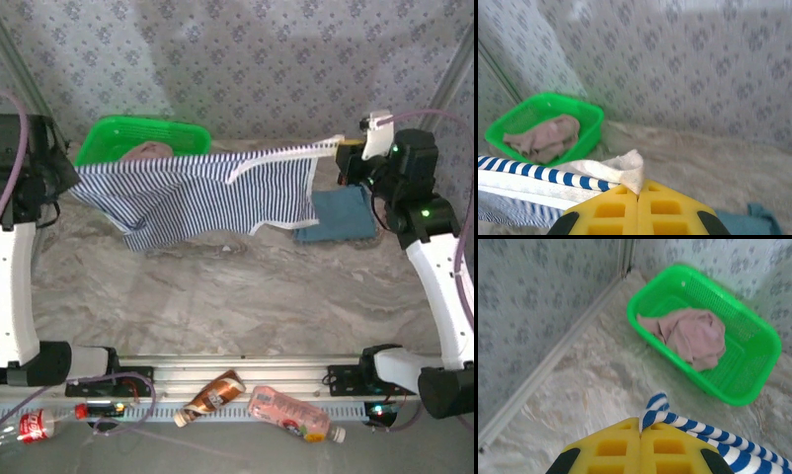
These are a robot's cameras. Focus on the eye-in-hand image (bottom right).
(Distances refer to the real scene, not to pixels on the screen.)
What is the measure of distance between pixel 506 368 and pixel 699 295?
21.15 inches

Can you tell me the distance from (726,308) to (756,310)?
0.318ft

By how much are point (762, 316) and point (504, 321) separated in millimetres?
652

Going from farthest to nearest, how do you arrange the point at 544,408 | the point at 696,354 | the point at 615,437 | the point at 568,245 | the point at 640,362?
the point at 640,362 → the point at 696,354 → the point at 544,408 → the point at 568,245 → the point at 615,437

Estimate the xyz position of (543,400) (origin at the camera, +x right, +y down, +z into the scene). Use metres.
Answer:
(-0.222, 0.105, 0.455)

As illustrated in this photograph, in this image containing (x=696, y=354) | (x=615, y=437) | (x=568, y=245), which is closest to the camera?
(x=615, y=437)

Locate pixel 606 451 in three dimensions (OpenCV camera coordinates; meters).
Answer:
(-0.012, 0.035, 0.071)

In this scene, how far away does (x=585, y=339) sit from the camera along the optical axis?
52.8 cm

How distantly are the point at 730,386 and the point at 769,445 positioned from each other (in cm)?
17.6

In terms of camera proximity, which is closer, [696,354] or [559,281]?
[559,281]

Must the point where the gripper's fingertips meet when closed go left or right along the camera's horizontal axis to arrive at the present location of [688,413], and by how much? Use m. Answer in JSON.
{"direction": "right", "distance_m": 0.131}

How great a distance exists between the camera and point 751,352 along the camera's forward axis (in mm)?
553

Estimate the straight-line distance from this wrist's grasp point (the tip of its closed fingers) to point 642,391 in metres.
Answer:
0.409

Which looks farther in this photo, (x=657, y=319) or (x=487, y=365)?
(x=657, y=319)

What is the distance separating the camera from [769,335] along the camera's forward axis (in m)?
0.509

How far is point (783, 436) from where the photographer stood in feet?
1.664

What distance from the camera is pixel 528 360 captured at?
0.473 metres

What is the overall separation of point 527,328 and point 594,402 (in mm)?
226

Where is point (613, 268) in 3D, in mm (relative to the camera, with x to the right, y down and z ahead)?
(-77, -289, 624)

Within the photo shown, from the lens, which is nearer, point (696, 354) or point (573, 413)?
point (573, 413)

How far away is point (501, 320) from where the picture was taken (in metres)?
0.334

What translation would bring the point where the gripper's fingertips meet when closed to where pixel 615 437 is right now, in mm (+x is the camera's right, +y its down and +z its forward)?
(-9, -5, -22)

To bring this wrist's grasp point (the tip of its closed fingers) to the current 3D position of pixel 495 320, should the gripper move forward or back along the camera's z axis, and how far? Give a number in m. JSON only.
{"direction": "forward", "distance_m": 0.228}

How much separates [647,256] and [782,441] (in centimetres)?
65.4

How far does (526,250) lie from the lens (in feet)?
0.997

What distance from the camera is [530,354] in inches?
18.41

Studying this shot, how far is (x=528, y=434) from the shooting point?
0.425 meters
